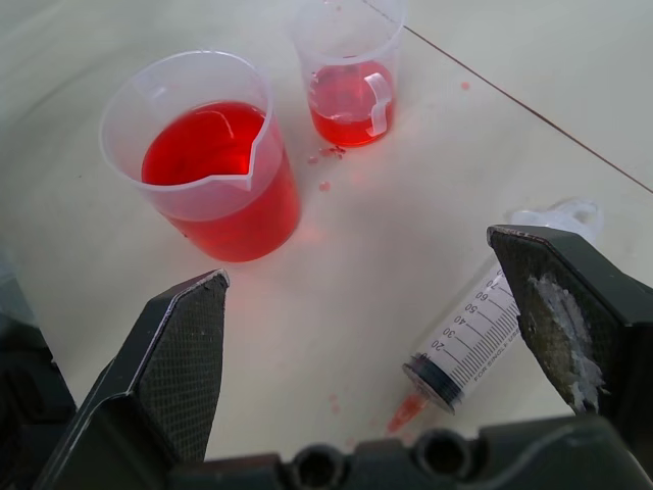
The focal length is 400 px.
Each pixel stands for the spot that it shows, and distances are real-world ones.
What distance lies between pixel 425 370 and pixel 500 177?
0.491ft

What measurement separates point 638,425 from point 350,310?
0.609 feet

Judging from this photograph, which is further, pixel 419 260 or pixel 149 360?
pixel 419 260

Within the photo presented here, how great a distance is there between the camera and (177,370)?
0.232 feet

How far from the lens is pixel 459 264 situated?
25.2 cm

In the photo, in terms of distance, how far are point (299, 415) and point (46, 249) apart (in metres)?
0.219

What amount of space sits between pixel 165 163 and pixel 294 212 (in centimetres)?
8.4

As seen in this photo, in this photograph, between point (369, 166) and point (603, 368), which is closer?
point (603, 368)

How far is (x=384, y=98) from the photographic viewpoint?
10.78 inches

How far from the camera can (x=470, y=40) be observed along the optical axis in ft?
1.115

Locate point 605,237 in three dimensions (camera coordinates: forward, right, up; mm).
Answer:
(255, 181, 4)

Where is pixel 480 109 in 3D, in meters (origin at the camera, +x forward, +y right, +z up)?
(0.307, 0.122, 0.103)

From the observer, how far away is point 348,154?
29.7cm

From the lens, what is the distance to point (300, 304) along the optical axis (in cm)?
24.9

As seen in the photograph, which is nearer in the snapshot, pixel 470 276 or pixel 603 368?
pixel 603 368

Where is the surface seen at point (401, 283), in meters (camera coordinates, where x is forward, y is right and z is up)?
(0.250, 0.050, -0.024)

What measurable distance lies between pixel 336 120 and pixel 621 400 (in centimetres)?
24.7

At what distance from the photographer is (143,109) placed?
8.91 inches

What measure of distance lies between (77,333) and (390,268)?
21.1 cm

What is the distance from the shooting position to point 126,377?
61 millimetres

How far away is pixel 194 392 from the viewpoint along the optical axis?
2.94 inches
